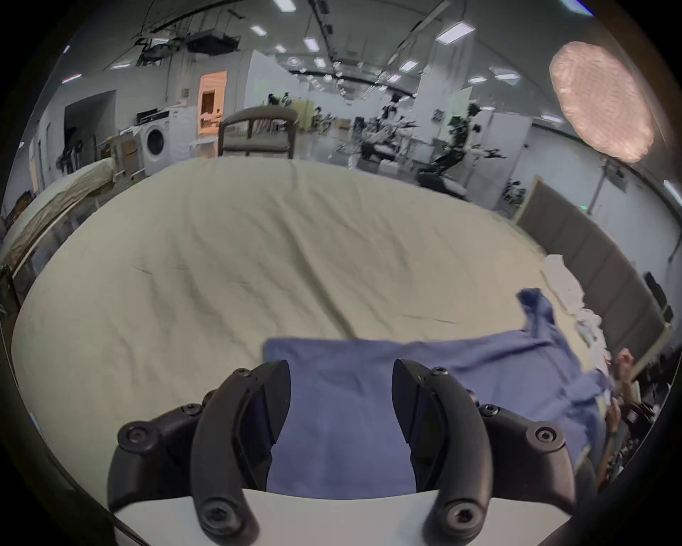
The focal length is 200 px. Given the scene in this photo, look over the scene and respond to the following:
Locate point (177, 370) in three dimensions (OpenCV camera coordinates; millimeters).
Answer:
(-169, 100, 145)

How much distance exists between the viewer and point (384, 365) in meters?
0.197

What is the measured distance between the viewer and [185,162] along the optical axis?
2.194 feet

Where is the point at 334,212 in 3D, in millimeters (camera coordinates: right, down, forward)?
(-17, -139, 446)

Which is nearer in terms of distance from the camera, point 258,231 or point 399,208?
point 258,231

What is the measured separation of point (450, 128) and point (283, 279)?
9.807 feet

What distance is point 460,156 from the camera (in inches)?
80.97

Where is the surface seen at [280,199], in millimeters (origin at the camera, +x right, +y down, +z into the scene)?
(-148, -180, 453)

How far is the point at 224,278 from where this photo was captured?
246mm

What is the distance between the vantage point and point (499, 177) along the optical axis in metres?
2.064

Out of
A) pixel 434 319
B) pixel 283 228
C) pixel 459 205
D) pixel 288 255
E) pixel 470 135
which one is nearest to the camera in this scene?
pixel 434 319

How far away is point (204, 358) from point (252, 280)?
0.400 ft

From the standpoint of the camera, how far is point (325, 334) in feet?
0.720

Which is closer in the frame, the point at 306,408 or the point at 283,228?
the point at 306,408

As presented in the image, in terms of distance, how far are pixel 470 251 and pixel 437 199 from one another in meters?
0.394

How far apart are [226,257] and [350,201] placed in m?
0.353

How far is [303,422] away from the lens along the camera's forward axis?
0.144 metres

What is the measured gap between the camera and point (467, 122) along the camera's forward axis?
1690mm

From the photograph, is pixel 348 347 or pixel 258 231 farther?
pixel 258 231

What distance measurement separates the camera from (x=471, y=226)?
0.620m

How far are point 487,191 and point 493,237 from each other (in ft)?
8.722

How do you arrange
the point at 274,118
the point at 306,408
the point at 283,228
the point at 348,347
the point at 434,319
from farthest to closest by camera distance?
the point at 274,118 → the point at 283,228 → the point at 434,319 → the point at 348,347 → the point at 306,408

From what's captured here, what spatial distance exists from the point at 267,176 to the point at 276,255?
40.9 cm
